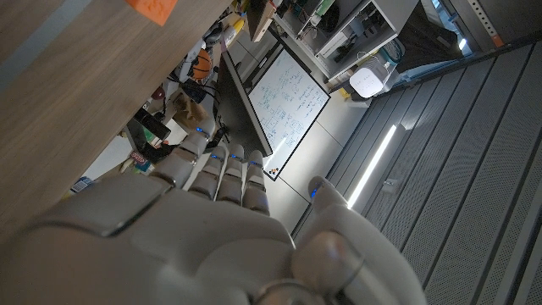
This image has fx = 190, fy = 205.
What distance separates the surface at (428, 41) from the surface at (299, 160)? Around 1.740 m
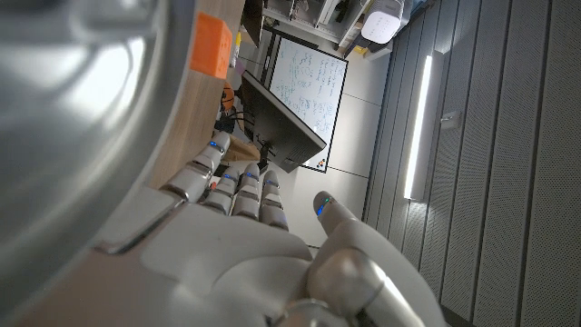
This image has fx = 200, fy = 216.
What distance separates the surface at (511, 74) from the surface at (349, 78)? Around 1.490 m
